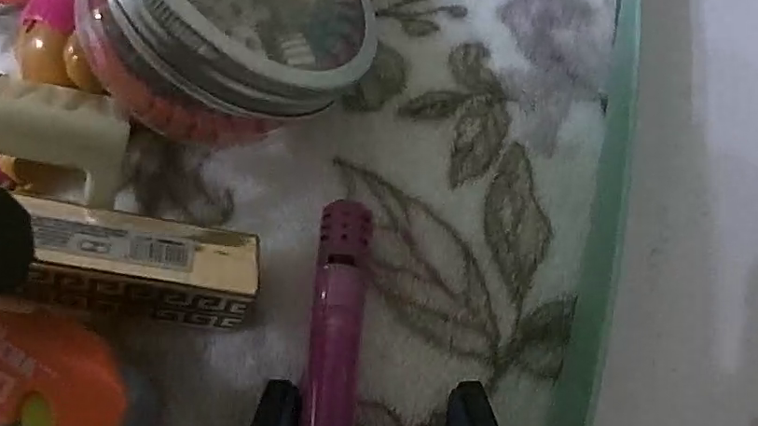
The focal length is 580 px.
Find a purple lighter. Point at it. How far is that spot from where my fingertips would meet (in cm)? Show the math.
Where the fingertips would meet: pixel (373, 405), depth ≈ 12.9 cm
Purple lighter: pixel (336, 384), depth ≈ 11.6 cm
Forward = object depth − fingertip depth = 11.6 − 12.9 = -1.3 cm
Right of the fingertips ≈ -0.8 cm
Down from the fingertips ≈ -0.8 cm
Straight-line distance = √(forward² + right² + down²) = √((-1.3)² + (-0.8)² + (-0.8)²) = 1.7 cm
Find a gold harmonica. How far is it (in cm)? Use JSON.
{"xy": [144, 270], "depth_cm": 11.1}
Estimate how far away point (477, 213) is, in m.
0.142
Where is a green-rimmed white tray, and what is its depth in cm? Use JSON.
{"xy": [621, 149], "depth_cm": 12.3}
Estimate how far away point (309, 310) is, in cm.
13.4
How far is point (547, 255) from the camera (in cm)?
13.8
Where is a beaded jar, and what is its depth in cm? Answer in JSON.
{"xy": [227, 1], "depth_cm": 11.0}
